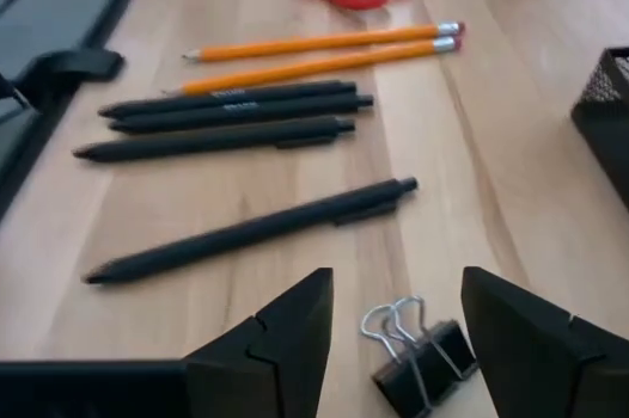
[request] What's the lateral misalignment of the loose black pen at (252, 231) relative to the jaws? No need to be exact. Use a full sentence.
[reply] The lateral offset of the loose black pen at (252, 231) from the gripper fingertips is 6 cm to the left.
[request] Along the approach direction, how far must the gripper still advance to reach the loose black pen at (252, 231)? No need to be exact. Use a full sentence.
[reply] The approach depth from the fingertips to the loose black pen at (252, 231) is about 6 cm.
